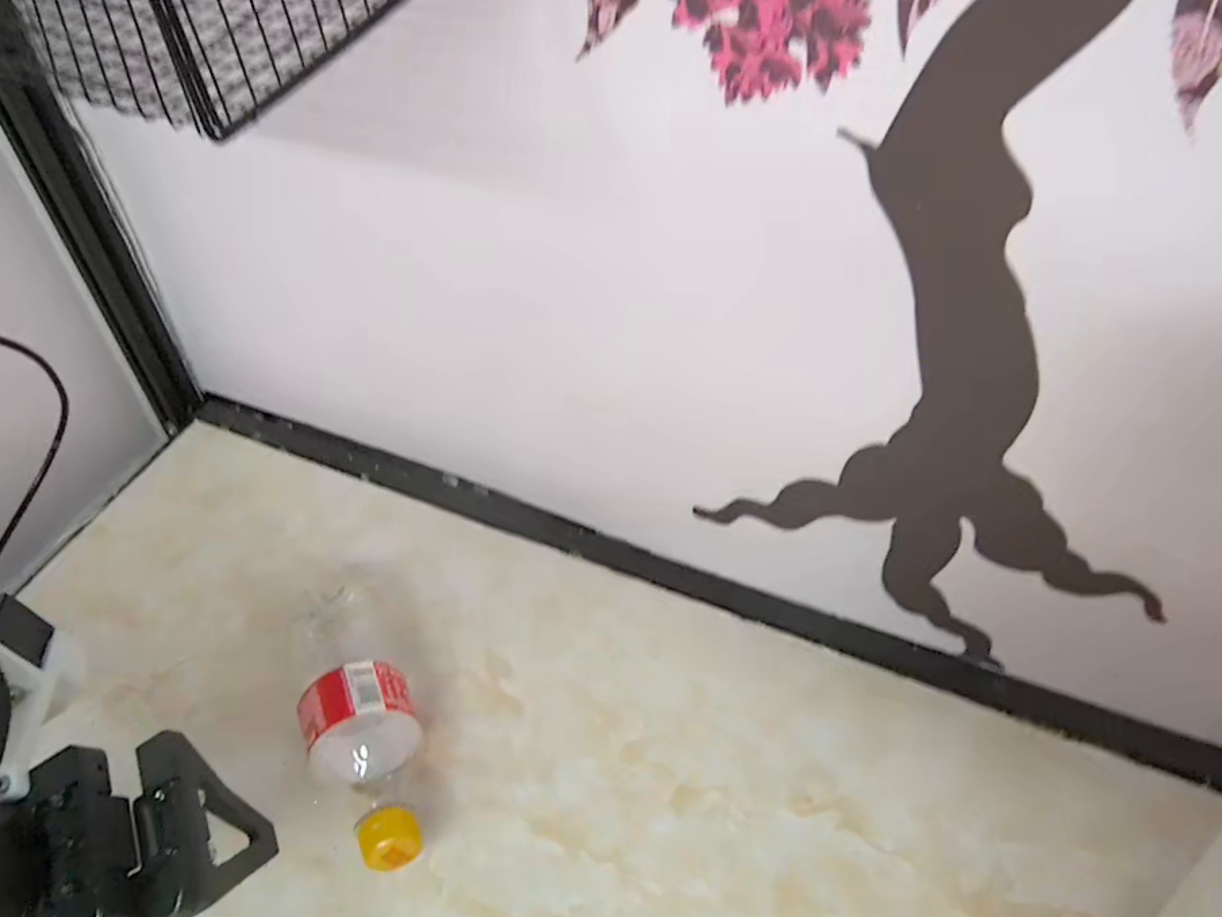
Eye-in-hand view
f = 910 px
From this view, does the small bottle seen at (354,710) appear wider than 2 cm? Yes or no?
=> Yes.
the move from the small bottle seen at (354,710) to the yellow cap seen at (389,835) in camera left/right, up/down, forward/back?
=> Right 2.2 cm; down 5.4 cm; back 2.3 cm.
